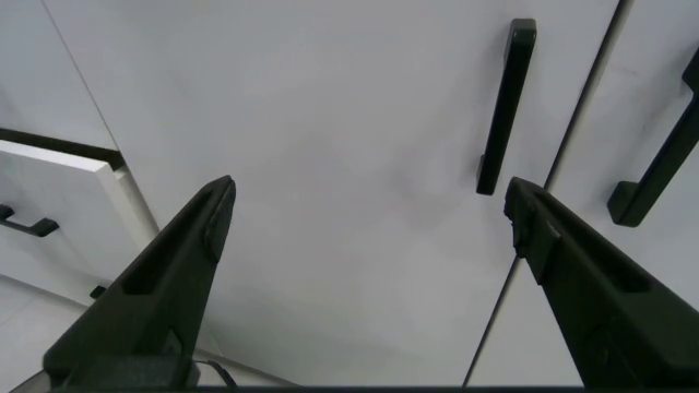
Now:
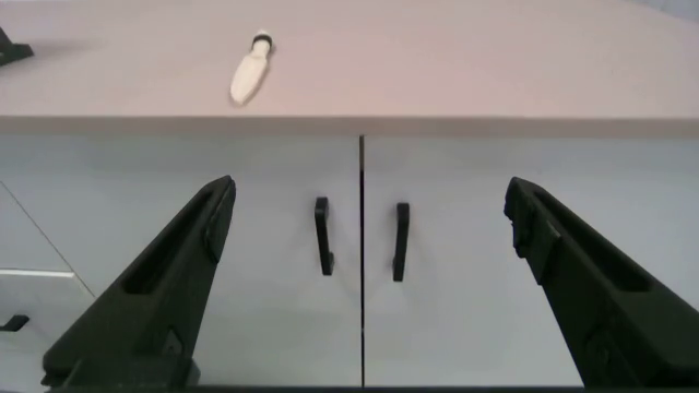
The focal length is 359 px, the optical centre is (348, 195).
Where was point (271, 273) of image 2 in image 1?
[365, 195]
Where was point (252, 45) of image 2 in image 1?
out of view
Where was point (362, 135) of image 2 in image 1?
out of view
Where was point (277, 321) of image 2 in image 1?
[354, 282]
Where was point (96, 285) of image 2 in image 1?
[128, 186]
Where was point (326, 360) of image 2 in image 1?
[407, 357]
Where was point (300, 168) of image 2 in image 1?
out of view
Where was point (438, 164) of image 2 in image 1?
out of view
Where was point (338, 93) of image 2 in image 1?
out of view
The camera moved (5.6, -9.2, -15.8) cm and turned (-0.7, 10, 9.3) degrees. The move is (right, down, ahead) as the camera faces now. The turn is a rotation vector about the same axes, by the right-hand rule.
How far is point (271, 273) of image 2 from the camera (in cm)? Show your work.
In image 1: (365, 195)
Lens distortion: small
Without the rotation = (365, 195) rotated by (0.7, -10, -9.3) degrees = (302, 193)
Shift in y = 193 - 273 = -80 px
Pixels from centre = 193 - 195 = -2 px
Depth = (focal length · move down - pixels from centre · move ahead) / shift = (359 · (-9.2) - (-2) · (-15.8)) / (-80) = (-3302.8 - 31.6) / (-80) = -3334.4 / (-80) = 41.7 cm
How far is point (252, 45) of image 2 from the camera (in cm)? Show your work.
In image 1: out of view, so can't triangulate
Depth by eye ≈ 38.7 cm
